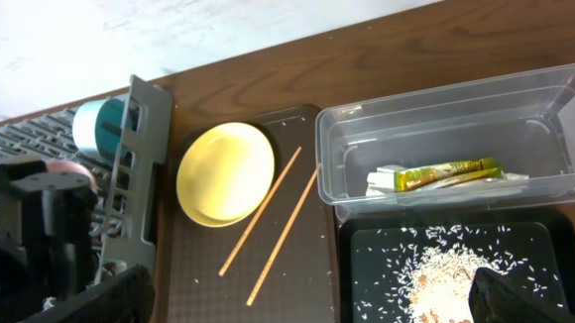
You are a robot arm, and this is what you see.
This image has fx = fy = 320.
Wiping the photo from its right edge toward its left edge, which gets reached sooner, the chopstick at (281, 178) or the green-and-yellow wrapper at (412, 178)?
The green-and-yellow wrapper.
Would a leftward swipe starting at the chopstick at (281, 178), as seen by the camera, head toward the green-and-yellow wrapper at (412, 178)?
No.
